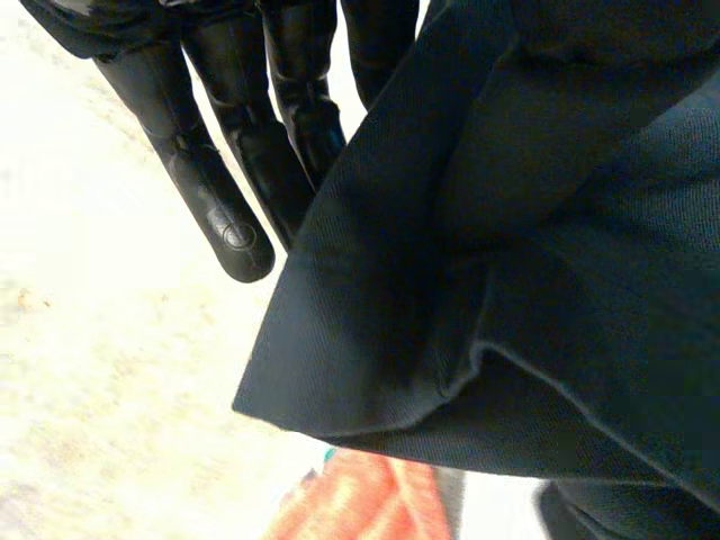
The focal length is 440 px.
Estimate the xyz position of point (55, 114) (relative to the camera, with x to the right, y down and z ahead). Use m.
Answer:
(-0.379, -0.198, 0.543)

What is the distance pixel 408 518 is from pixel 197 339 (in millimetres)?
408

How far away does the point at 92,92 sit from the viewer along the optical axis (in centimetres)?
55.9

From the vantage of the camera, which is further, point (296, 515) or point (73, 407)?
point (73, 407)

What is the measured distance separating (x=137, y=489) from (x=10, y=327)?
26.3 centimetres

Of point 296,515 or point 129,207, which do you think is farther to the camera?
point 129,207

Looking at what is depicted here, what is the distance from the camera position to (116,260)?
0.57 metres

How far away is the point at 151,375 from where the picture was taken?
593 mm

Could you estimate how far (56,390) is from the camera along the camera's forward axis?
54.7 centimetres

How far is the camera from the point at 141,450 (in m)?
0.59

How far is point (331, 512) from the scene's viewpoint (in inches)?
13.46

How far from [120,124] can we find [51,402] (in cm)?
36.4

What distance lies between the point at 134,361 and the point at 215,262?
169 millimetres

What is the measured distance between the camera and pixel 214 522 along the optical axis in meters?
0.63

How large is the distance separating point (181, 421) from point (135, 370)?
95mm

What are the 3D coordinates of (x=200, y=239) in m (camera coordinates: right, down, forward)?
(-0.224, -0.049, 0.618)

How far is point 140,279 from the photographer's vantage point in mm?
586

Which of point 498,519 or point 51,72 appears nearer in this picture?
point 498,519

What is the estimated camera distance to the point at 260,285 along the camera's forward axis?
0.65 metres

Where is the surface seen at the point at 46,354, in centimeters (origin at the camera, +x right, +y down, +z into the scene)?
(-38.9, 10.1, 54.2)

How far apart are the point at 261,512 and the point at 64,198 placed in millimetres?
498
